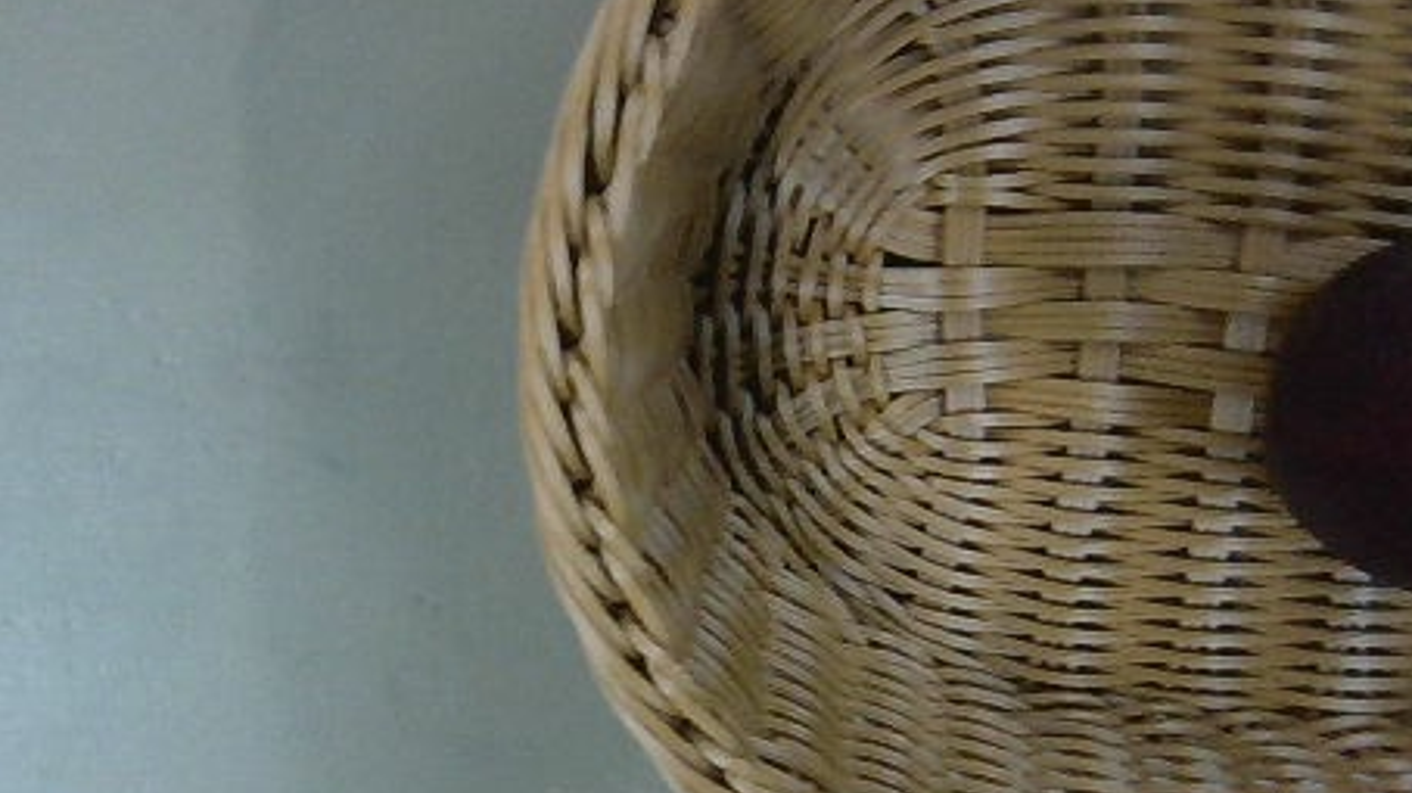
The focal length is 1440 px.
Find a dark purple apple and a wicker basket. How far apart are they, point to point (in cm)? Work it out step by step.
Dark purple apple: pixel (1382, 368), depth: about 25.9 cm
Wicker basket: pixel (987, 104), depth: about 29.1 cm
Gap across the image: about 8.3 cm
Depth gap = 29.1 - 25.9 = 3.2 cm
Total distance = sqrt(gap across the image^2 + depth gap^2) = sqrt(8.3^2 + 3.2^2) = 8.9 cm
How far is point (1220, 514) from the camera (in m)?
0.315
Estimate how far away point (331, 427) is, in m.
0.320
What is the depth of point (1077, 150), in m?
0.296
